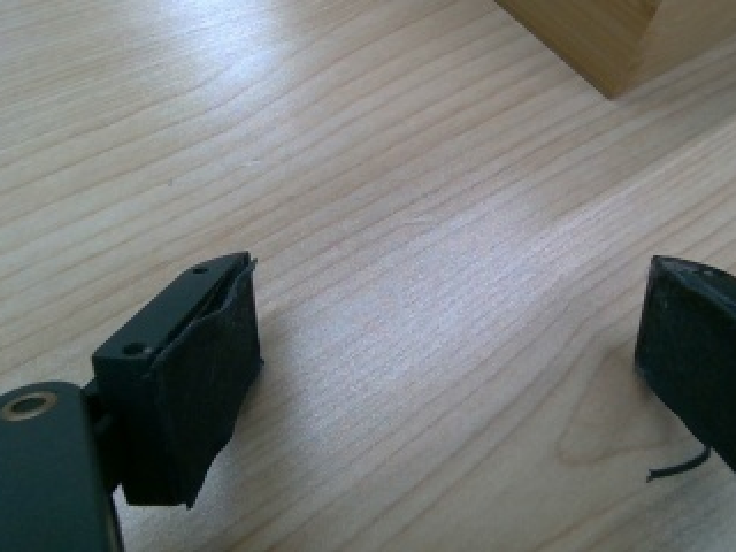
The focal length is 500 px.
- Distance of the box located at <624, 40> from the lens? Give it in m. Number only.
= 0.123
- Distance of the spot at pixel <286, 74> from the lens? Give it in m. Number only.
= 0.144
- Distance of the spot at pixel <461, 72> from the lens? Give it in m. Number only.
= 0.142
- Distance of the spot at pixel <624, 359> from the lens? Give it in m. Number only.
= 0.104
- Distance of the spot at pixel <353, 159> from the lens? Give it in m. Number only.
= 0.130
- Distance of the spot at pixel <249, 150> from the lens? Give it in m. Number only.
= 0.133
